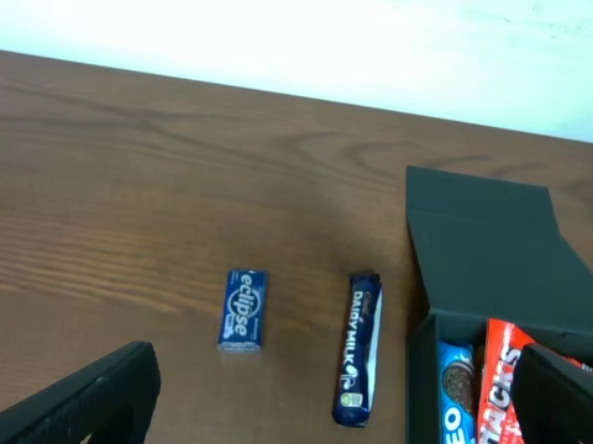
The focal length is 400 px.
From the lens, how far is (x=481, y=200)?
50.4cm

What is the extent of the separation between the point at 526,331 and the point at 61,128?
0.586 m

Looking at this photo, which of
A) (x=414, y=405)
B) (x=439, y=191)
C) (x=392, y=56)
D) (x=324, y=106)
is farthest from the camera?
(x=324, y=106)

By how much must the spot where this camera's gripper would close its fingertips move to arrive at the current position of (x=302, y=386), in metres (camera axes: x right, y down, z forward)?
(-0.002, 0.120, 0.280)

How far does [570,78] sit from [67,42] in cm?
72.3

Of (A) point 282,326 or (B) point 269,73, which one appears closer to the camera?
(A) point 282,326

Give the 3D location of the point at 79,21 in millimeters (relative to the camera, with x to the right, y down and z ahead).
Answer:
(-298, -278, 579)

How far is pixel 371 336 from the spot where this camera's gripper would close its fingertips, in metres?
0.304

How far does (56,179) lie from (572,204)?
657 millimetres

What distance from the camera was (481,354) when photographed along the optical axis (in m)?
0.348

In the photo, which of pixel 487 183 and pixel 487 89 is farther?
pixel 487 89

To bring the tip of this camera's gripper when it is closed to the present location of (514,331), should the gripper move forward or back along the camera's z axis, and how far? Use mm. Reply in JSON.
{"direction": "forward", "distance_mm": 230}

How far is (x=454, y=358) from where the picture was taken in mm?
347

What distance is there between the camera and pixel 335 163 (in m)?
0.530

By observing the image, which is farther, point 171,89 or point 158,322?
point 171,89

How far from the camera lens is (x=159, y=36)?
0.579m

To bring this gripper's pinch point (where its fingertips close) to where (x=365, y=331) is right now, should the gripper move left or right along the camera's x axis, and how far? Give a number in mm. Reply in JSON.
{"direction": "right", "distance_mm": 59}

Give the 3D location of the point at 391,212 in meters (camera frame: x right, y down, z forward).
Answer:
(0.118, -0.011, 0.489)

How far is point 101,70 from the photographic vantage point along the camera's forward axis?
23.99 inches

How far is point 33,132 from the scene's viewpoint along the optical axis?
53.5 cm

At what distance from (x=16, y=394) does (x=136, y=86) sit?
41.1cm

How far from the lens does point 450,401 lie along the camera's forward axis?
12.87 inches

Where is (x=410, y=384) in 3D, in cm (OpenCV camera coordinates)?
(10.8, 15.4, 37.0)

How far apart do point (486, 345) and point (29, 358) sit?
40.6 centimetres

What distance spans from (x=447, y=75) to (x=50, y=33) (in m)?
0.570

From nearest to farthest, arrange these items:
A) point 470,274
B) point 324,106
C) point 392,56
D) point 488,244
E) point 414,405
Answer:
1. point 414,405
2. point 470,274
3. point 488,244
4. point 392,56
5. point 324,106

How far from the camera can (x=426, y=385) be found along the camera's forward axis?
0.331m
